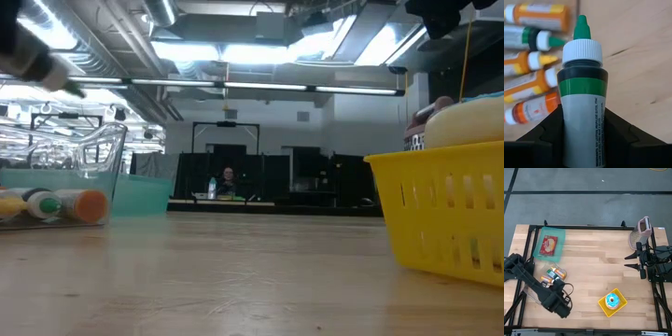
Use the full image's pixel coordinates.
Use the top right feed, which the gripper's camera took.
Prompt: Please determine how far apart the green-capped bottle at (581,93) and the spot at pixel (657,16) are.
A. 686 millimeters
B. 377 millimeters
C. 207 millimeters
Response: C. 207 millimeters

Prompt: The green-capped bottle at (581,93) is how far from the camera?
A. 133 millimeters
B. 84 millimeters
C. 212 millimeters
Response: B. 84 millimeters

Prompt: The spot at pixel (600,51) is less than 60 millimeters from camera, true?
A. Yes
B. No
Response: B. No

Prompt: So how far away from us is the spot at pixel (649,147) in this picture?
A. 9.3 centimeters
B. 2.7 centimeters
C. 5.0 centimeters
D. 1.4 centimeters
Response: C. 5.0 centimeters

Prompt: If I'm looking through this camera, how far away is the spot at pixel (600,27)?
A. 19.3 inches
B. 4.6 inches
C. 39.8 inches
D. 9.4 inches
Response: D. 9.4 inches

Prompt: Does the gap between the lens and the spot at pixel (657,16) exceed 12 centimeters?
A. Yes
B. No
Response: A. Yes

